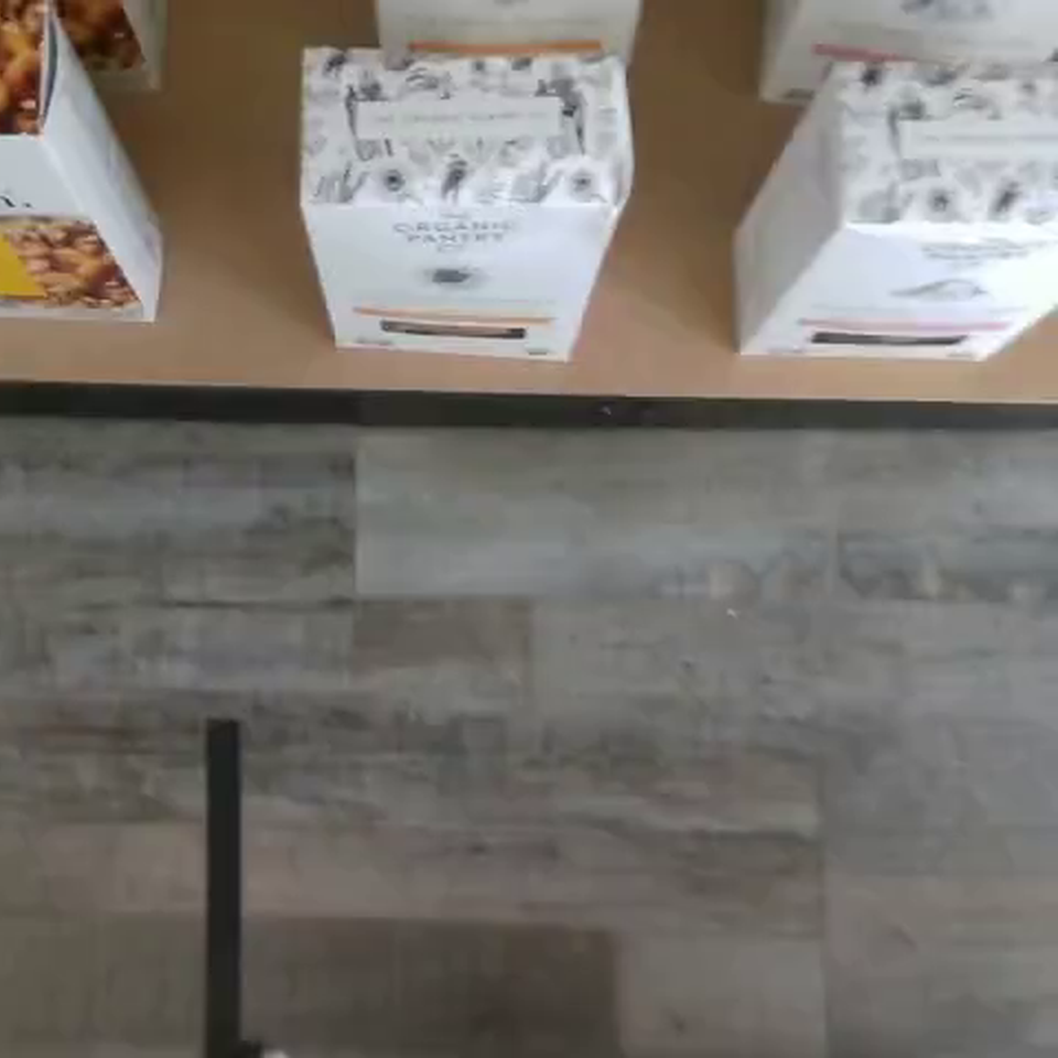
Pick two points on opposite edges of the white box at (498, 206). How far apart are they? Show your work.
Actual size ≈ 12.0 cm
Edges: (303, 200), (620, 210)
Apparent size = √((620 - 303)² + (210 - 200)²) = 317 px
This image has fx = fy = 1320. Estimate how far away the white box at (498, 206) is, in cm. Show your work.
Depth = focal length × actual size / apparent size = 1320 × 12.0 / 317 = 50.0 cm
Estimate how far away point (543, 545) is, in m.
0.74
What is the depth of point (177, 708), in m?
0.73
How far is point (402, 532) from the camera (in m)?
0.74
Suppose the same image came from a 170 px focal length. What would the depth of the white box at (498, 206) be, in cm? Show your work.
Depth = focal length × actual size / apparent size = 170 × 12.0 / 317 = 6.4 cm
